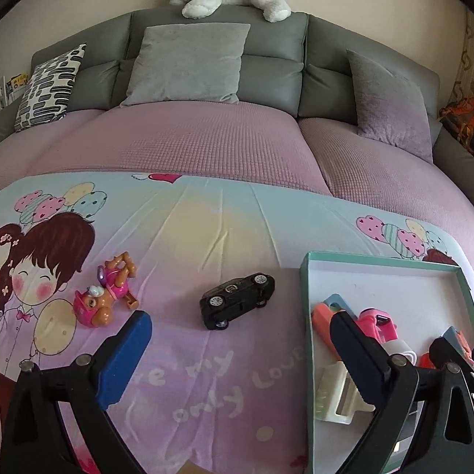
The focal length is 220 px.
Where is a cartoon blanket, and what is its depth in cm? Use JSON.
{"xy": [218, 400], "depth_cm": 15.5}
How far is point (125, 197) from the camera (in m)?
0.284
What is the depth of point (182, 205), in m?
0.284
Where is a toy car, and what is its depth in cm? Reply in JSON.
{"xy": [235, 296], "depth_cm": 18.6}
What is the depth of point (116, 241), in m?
0.235
